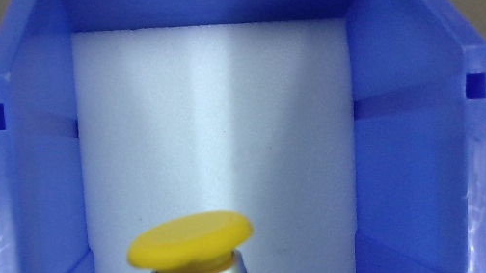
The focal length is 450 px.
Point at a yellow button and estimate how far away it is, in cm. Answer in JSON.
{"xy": [189, 248], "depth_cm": 14.2}
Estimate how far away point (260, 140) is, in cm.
29.1
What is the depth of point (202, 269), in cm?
14.4
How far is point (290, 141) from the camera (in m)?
0.292
